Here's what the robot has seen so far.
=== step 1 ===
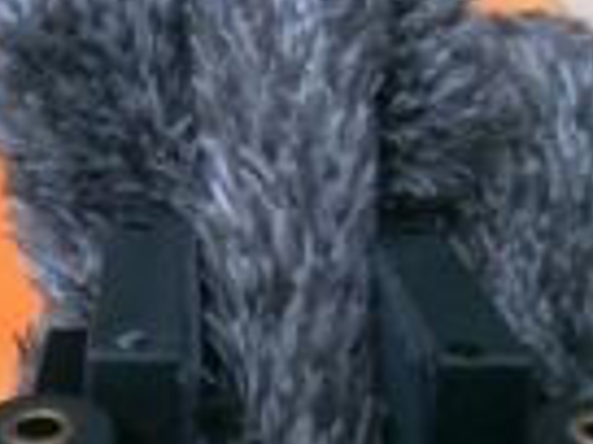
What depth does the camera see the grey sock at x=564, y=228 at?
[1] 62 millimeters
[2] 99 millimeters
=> [2]
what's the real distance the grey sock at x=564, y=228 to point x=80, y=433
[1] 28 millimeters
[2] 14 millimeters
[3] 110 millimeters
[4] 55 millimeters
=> [4]
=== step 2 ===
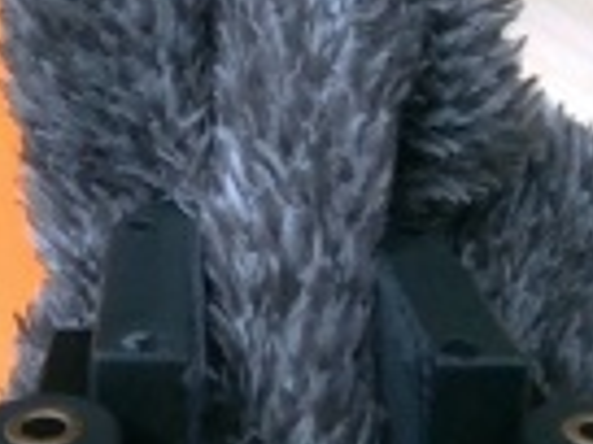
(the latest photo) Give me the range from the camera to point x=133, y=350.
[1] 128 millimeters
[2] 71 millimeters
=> [2]
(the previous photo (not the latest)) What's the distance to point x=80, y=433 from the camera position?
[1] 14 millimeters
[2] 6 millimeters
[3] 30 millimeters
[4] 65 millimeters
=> [4]
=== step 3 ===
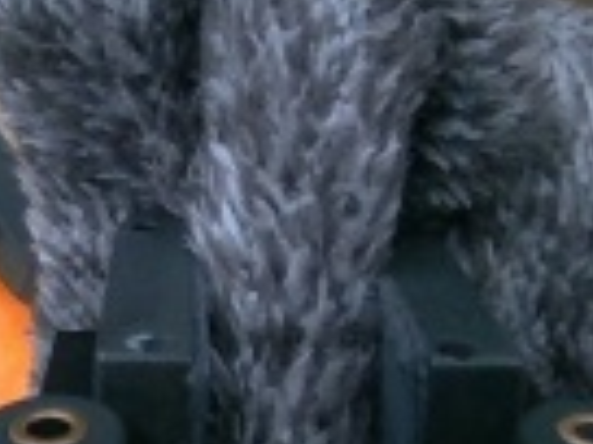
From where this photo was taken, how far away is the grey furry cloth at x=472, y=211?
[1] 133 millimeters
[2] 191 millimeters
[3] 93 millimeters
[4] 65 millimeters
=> [3]
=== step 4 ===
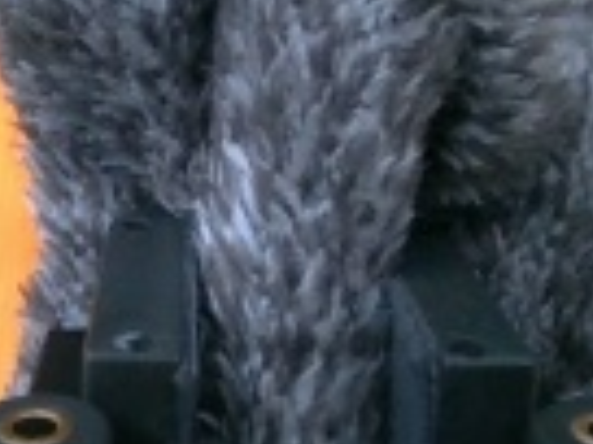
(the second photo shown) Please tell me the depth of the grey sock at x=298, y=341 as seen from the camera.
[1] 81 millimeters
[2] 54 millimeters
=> [1]
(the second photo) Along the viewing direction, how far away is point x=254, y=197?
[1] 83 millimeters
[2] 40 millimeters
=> [1]
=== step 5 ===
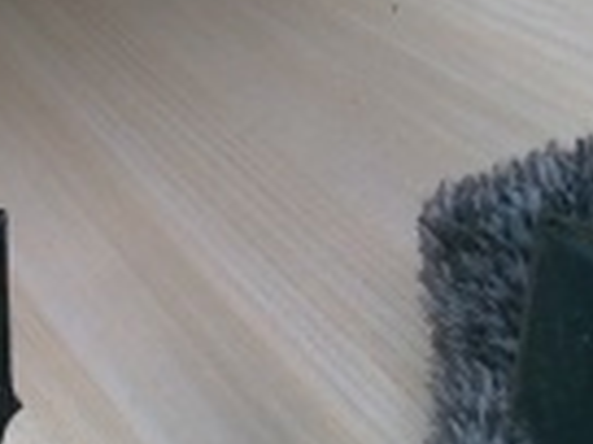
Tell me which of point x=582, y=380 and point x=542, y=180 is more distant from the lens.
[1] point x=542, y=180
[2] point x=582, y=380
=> [1]
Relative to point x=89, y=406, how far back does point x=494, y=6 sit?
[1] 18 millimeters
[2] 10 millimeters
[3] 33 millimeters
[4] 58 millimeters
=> [3]
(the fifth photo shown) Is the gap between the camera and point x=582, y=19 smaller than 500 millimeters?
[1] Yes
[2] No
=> [1]
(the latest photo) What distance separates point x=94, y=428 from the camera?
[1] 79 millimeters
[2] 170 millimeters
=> [2]
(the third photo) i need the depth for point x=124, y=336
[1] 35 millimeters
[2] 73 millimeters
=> [2]
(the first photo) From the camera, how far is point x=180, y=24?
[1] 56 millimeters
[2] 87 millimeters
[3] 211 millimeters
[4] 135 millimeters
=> [2]
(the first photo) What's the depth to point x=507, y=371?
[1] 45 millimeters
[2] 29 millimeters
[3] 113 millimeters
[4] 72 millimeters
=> [4]
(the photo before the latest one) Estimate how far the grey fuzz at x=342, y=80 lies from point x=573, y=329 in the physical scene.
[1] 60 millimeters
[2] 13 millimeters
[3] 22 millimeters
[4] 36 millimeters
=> [4]
